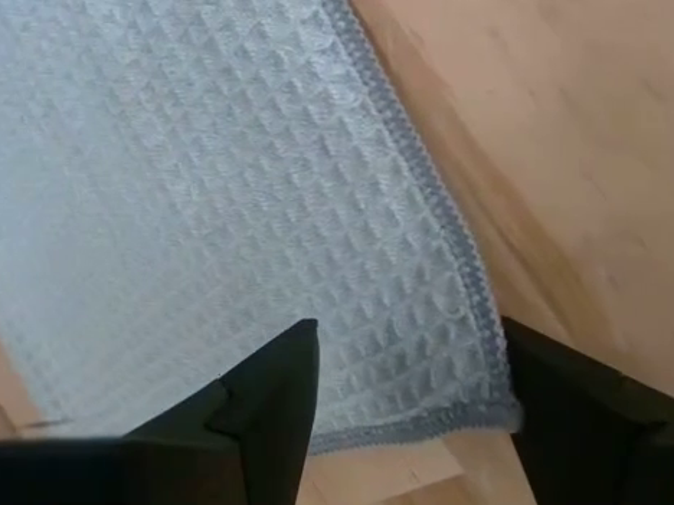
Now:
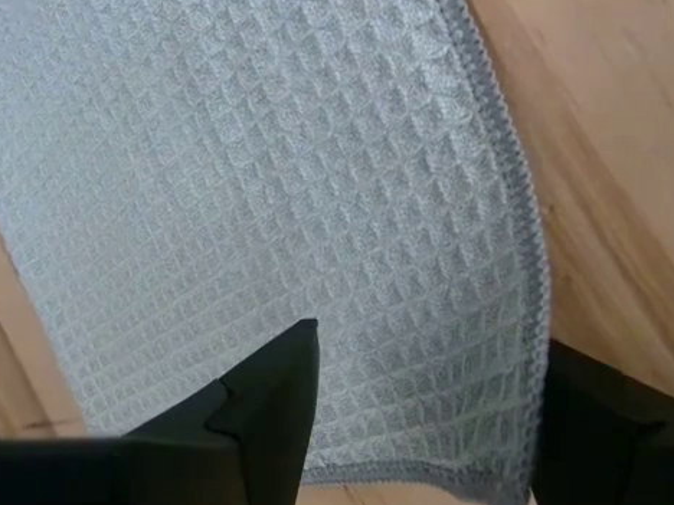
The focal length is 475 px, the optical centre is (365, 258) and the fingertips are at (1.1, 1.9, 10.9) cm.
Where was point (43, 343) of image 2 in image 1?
[7, 362]
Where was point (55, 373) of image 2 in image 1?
[19, 388]
